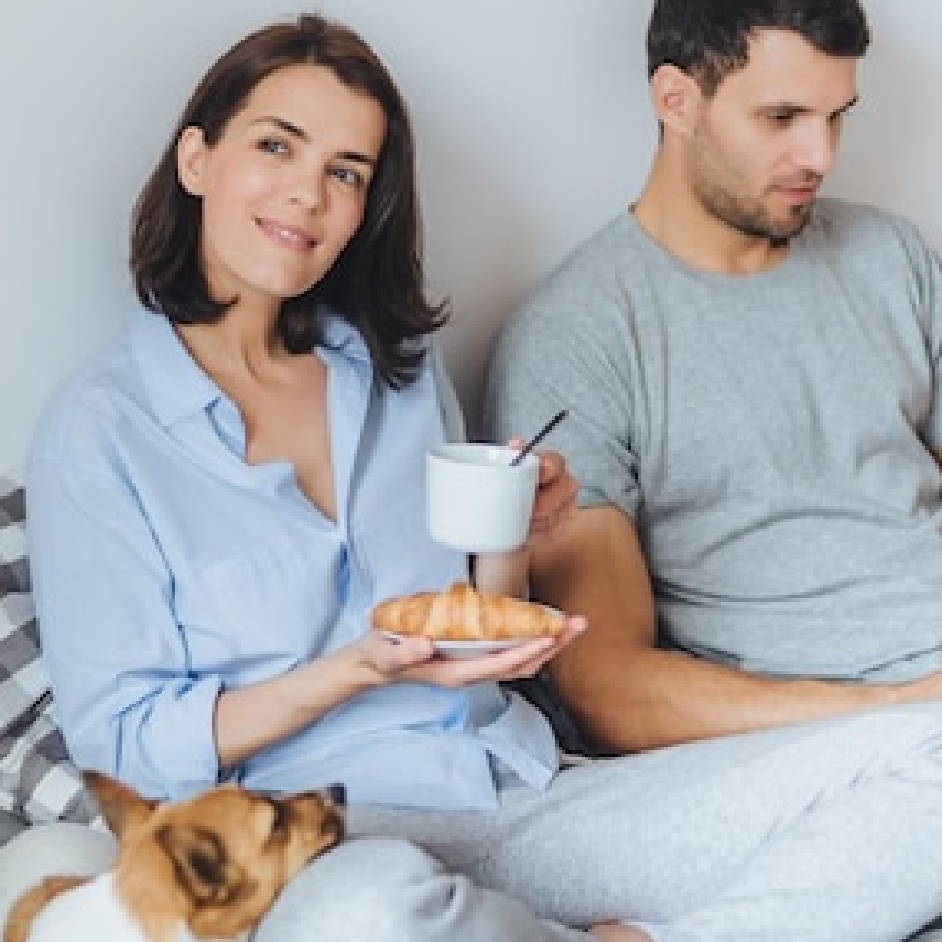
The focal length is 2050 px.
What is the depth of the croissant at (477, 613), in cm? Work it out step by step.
Edges: (369, 616), (563, 616)
Actual size ≈ 14.5 cm
Size in the image = 563 - 369 = 194 px
Distance from the camera = focal length × actual size / size in the image = 2050 × 14.5 / 194 = 153.2 cm
